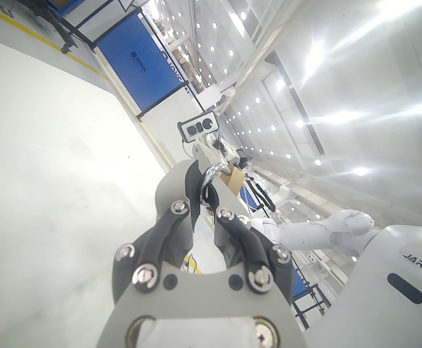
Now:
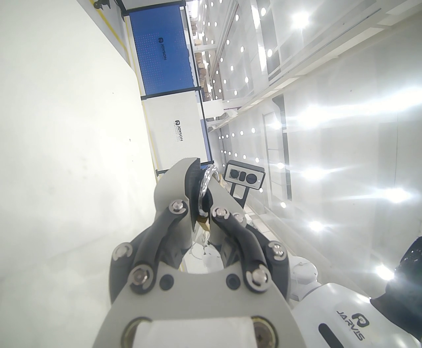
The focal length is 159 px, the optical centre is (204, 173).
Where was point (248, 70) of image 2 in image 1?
[229, 42]
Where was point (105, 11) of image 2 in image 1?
[74, 52]
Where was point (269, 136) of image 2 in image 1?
[277, 99]
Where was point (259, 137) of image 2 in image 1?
[267, 104]
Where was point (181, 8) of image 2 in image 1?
[139, 15]
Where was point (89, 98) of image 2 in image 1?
[68, 132]
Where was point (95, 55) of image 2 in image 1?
[62, 91]
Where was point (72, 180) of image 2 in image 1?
[73, 211]
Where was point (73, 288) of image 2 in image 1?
[106, 309]
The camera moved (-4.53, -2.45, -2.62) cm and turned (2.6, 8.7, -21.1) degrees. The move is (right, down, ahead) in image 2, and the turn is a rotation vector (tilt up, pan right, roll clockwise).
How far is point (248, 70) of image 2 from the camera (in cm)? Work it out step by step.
In image 1: (229, 42)
Lens distortion: too large to triangulate
Depth by eye: about 520.5 cm
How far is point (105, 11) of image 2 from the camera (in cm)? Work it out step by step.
In image 1: (74, 52)
Lens distortion: too large to triangulate
Depth by eye: about 186.3 cm
